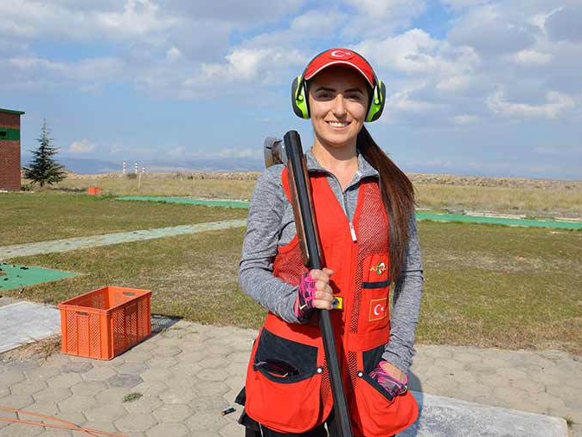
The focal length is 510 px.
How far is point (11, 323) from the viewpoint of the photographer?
5519 mm

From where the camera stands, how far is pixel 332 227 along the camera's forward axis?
1626mm

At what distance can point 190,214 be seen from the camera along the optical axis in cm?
2049

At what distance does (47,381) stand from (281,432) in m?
3.30

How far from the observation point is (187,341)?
17.6ft

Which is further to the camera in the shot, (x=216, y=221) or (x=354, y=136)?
(x=216, y=221)

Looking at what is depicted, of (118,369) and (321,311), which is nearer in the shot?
(321,311)

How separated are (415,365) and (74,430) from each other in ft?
9.95

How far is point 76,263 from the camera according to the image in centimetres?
947

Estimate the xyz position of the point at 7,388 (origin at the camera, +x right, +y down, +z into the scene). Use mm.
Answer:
(-2261, 1351, 4077)

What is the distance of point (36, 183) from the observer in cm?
3658

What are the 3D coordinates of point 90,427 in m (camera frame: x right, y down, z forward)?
(-1.39, 1.45, 3.53)

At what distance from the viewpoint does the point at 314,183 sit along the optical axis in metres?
1.69

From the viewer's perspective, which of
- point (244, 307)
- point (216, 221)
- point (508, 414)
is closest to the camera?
point (508, 414)

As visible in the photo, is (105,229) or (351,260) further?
(105,229)

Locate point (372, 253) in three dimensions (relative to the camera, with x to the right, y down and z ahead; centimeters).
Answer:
(27, 11, 168)

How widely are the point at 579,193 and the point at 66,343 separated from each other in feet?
153

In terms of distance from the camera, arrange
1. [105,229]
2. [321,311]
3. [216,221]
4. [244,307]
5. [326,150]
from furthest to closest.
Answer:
[216,221] → [105,229] → [244,307] → [326,150] → [321,311]

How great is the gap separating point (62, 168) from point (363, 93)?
38.9 m

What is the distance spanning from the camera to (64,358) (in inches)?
185

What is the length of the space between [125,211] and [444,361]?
58.7 feet

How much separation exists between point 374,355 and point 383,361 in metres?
0.05

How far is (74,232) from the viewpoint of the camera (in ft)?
45.8
